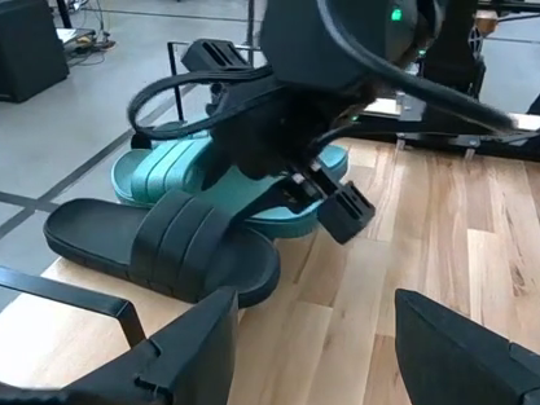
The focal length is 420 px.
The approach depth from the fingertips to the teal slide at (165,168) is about 36 centimeters.
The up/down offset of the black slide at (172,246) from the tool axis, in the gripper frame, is 8 centimeters down.
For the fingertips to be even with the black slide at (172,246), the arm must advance 24 centimeters.
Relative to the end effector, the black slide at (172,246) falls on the left.
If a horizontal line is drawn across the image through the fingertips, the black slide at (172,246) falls above it.
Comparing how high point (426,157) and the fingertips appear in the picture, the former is higher.
